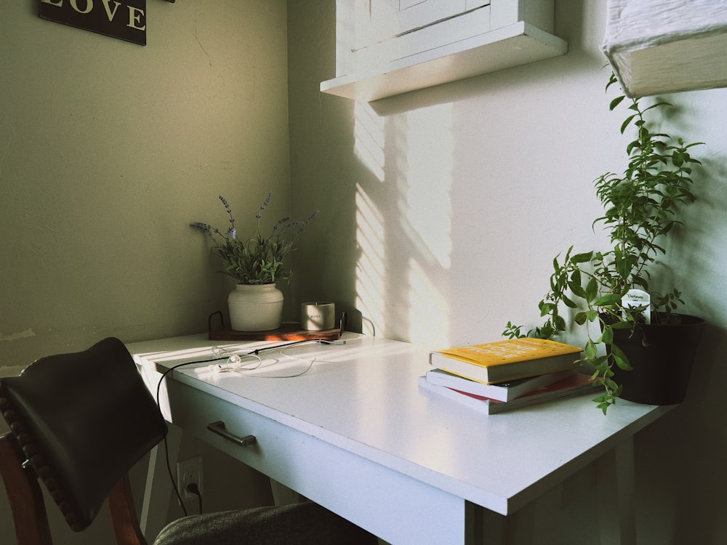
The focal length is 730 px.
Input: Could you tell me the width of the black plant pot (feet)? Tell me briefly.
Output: Roughly 0.5 feet.
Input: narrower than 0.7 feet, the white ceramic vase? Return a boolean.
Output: true
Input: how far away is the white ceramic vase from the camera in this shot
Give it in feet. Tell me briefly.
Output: About 5.3 feet.
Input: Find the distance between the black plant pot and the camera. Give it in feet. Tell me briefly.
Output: Looks like 3.5 feet.
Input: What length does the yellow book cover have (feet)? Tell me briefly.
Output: Somewhere around 0.8 feet.
